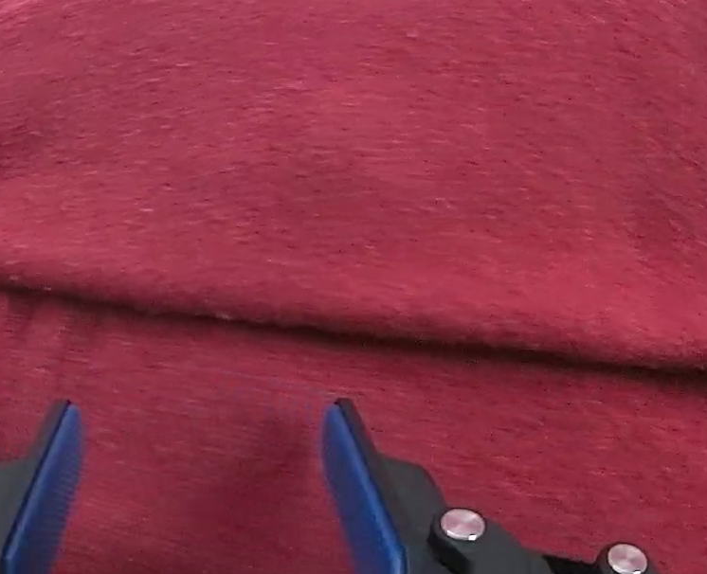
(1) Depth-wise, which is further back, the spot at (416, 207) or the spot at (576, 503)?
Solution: the spot at (416, 207)
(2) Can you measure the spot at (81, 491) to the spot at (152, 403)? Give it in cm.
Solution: 3.2 centimeters
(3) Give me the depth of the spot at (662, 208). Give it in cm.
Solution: 15.1 centimeters
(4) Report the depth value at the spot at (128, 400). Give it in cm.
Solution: 14.4 centimeters
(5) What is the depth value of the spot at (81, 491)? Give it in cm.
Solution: 13.8 centimeters
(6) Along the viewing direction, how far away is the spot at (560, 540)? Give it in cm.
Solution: 13.2 centimeters
